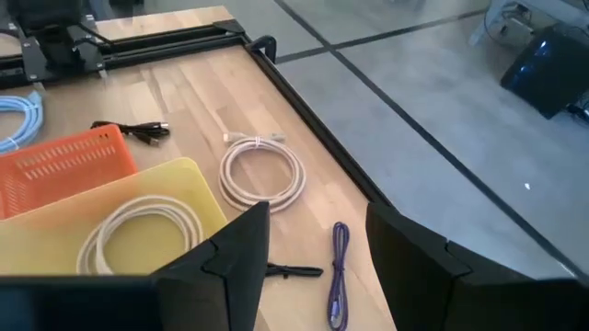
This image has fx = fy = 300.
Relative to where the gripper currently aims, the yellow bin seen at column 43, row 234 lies 33 centimetres left and 16 centimetres down.
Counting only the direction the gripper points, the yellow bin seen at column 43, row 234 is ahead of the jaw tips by 23 centimetres.
